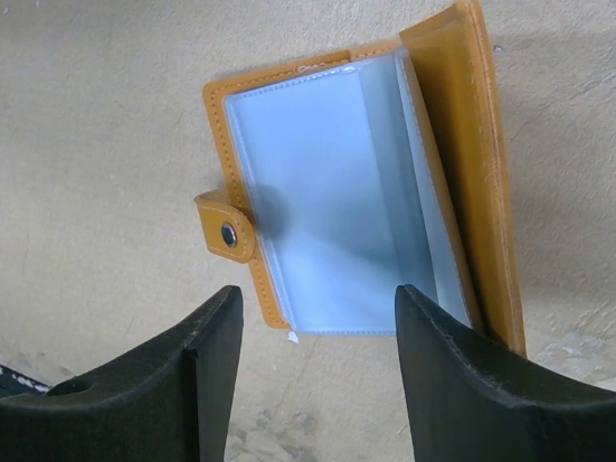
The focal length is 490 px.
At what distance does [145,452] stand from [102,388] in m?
0.012

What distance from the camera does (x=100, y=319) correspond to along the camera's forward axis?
0.859ft

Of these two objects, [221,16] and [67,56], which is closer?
[221,16]

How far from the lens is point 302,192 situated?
169 mm

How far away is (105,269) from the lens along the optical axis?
246 millimetres

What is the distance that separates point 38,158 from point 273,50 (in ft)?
0.448

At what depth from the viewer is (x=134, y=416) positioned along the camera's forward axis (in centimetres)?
6.5

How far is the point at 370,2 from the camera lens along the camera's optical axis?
0.510ft

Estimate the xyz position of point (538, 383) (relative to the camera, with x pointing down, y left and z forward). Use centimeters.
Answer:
(2.3, -3.5, 7.3)

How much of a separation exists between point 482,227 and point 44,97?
20.2 centimetres

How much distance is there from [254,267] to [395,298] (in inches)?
2.54

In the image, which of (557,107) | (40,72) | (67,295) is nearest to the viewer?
(557,107)

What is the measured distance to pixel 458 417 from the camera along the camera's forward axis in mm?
80

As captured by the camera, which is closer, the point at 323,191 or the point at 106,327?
the point at 323,191

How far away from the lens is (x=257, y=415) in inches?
9.49

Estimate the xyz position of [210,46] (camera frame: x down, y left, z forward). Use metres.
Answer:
(-0.068, 0.036, 0.182)

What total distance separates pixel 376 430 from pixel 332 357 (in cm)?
4.0

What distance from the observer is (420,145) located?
0.429 ft

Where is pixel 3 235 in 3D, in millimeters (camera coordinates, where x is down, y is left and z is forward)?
(3, 166, 269)

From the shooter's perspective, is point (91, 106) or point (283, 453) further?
point (283, 453)

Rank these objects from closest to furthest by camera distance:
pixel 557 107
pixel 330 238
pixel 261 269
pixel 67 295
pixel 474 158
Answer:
pixel 474 158 → pixel 557 107 → pixel 330 238 → pixel 261 269 → pixel 67 295

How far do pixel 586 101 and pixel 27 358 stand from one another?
1.069 feet

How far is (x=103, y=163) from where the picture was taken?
222mm
